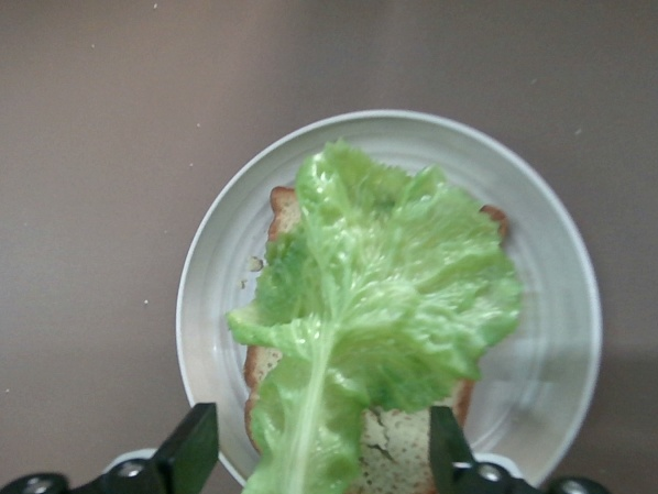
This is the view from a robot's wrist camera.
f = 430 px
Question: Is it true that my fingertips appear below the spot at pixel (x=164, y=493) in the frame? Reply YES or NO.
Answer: NO

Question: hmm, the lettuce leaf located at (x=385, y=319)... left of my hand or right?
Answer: Right

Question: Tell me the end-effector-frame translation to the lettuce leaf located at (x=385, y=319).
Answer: 0.023 m to the right, 0.037 m up, 0.014 m forward

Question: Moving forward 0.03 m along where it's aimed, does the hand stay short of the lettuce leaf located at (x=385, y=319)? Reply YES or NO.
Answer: NO

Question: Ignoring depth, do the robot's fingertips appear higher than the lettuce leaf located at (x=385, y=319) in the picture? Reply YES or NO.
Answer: NO

